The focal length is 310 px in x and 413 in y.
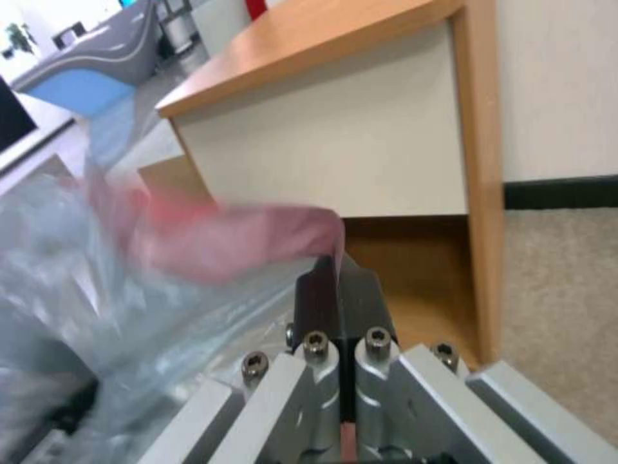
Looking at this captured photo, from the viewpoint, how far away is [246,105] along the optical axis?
0.365 meters

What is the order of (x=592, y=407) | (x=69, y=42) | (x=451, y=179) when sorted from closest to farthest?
(x=451, y=179)
(x=592, y=407)
(x=69, y=42)

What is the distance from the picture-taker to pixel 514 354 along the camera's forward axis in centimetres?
49.8

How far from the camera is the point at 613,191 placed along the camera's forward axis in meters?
0.561

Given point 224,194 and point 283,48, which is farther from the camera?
point 224,194

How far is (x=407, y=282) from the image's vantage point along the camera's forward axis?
0.575 meters

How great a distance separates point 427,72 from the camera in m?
0.262

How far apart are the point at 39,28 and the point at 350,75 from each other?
665.5 cm

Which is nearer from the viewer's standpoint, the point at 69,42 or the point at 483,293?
the point at 483,293

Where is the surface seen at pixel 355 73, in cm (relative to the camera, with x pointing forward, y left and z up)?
(29.0, -4.3, 11.1)

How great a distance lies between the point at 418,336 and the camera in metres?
0.504

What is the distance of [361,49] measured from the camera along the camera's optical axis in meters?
0.255

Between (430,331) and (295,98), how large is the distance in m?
0.351

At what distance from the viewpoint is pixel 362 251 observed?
673mm

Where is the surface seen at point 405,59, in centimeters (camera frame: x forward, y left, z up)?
(26.4, -8.2, 11.0)

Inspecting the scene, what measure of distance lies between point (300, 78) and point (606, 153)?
573 millimetres

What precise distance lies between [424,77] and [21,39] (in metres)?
6.737

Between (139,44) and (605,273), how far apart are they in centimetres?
649.9

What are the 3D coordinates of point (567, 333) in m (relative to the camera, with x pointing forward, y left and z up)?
(0.486, -0.409, -0.120)

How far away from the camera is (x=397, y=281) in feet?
1.917

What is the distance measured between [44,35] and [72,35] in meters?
0.358

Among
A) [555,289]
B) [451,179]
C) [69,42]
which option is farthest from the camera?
[69,42]

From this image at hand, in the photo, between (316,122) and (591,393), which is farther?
(591,393)
